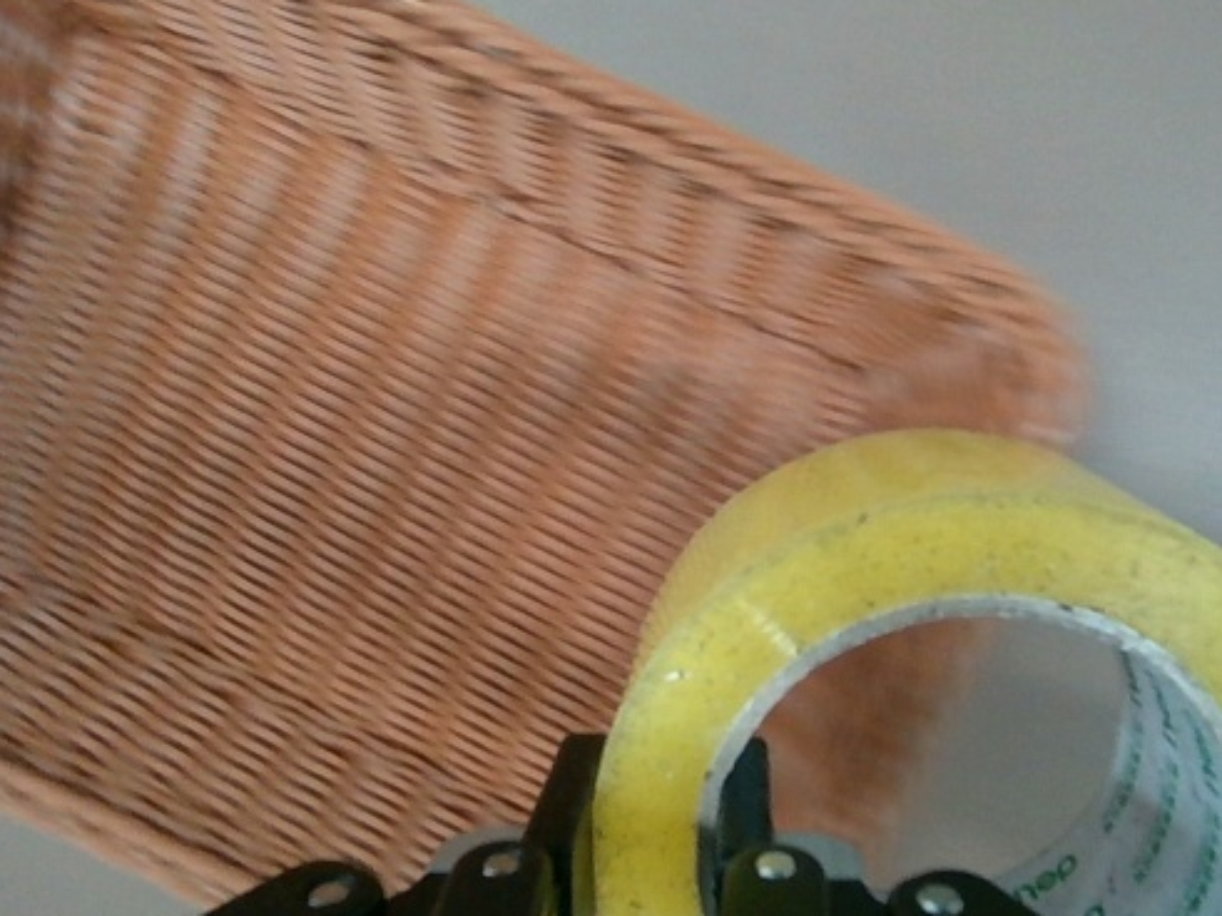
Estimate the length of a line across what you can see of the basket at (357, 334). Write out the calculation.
Actual size: about 24.5 cm
Edges: (152, 878), (541, 46)
Size in the image = sqrt((541 - 152)^2 + (878 - 46)^2) = 918 px
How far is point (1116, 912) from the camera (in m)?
0.160
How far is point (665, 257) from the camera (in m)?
0.285
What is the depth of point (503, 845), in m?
0.124
